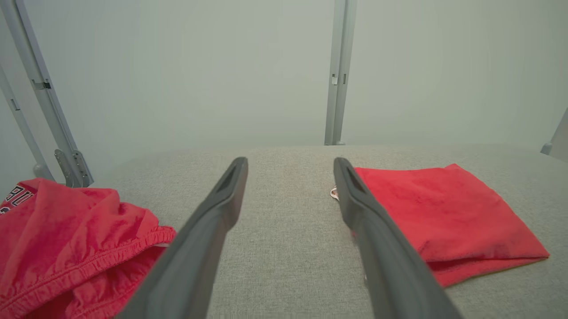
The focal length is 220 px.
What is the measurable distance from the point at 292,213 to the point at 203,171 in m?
0.204

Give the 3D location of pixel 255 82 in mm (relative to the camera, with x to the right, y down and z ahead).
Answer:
(-97, -246, 759)

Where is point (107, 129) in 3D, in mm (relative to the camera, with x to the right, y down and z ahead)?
(-677, -88, 812)

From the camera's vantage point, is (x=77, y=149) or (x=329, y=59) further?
(x=77, y=149)

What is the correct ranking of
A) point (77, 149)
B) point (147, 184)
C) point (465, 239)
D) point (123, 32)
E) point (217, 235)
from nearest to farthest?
point (217, 235), point (465, 239), point (147, 184), point (123, 32), point (77, 149)

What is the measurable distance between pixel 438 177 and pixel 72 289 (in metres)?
0.425

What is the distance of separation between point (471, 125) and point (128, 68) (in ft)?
4.323

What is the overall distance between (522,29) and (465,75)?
0.798ft

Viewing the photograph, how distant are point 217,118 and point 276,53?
0.312 meters

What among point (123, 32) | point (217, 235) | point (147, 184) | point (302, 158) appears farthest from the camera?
point (123, 32)

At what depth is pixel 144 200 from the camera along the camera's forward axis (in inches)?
13.52

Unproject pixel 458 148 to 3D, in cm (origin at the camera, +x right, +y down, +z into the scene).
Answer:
(43.0, -1.1, 52.2)

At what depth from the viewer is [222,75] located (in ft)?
2.444

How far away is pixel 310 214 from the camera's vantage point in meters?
0.307

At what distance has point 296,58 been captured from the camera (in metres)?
0.733

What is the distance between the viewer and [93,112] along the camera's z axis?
2.566ft

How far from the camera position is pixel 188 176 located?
0.404 metres

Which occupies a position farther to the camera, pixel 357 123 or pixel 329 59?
pixel 357 123

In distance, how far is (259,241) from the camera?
0.267 meters

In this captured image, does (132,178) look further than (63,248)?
Yes

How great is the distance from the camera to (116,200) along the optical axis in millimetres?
279

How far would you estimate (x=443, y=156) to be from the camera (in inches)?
18.54

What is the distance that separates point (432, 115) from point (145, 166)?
3.201 ft
